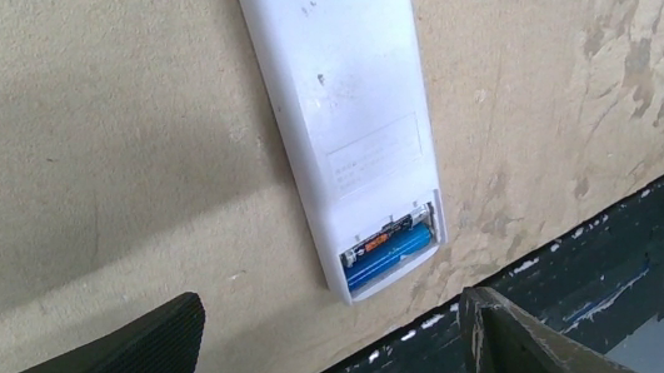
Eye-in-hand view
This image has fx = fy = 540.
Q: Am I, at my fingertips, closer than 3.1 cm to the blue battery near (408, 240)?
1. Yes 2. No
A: 2. No
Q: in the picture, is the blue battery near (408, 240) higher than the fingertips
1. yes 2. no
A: 1. yes
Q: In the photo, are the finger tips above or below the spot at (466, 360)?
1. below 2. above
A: 2. above
